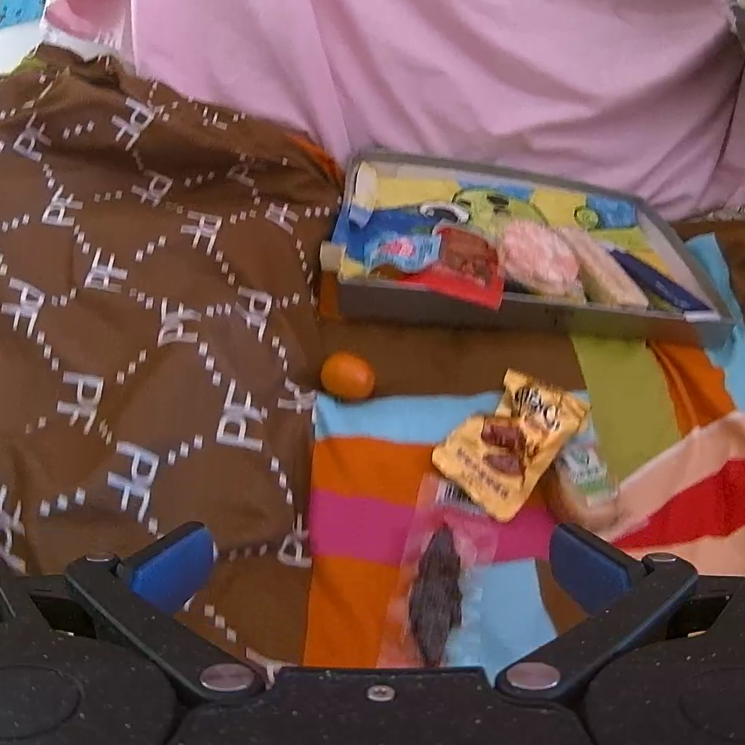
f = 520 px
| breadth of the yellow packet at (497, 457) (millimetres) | 55 |
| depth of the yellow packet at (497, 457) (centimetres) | 31.7 |
